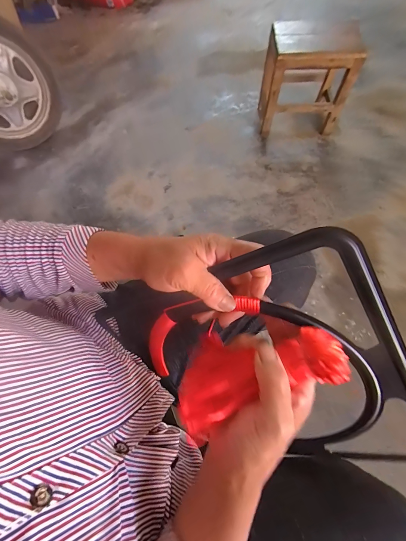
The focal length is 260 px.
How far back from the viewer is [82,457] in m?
0.218

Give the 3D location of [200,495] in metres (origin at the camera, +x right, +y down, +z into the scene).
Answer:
(-0.002, 0.201, 0.233)

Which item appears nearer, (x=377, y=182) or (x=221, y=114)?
(x=377, y=182)

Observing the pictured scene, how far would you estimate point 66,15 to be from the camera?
154.1 cm

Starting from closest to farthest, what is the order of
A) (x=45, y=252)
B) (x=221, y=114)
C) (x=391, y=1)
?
(x=45, y=252) → (x=221, y=114) → (x=391, y=1)

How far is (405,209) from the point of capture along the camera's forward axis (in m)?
0.912

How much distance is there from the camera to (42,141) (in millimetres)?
1106

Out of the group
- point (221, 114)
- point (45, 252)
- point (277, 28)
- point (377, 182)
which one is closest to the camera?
point (45, 252)

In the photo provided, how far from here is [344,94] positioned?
92.1 cm

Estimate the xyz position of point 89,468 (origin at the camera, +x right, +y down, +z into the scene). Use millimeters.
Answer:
(-95, 166, 218)

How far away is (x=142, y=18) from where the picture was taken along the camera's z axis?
1490mm

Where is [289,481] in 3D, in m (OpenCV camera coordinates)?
(0.111, 0.271, 0.334)

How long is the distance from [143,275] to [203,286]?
6.1cm

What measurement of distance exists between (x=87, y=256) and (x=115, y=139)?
0.960 meters

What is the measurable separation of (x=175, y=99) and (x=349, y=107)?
0.734 metres

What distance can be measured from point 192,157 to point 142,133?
0.732ft

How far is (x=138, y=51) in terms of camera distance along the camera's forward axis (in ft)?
4.435

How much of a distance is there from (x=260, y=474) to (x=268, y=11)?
6.452ft

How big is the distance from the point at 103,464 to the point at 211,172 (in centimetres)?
96.3

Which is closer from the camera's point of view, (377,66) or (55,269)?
(55,269)

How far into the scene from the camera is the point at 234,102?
1.139m

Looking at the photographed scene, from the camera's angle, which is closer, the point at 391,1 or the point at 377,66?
the point at 377,66

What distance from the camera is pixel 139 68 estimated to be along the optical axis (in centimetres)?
136.7
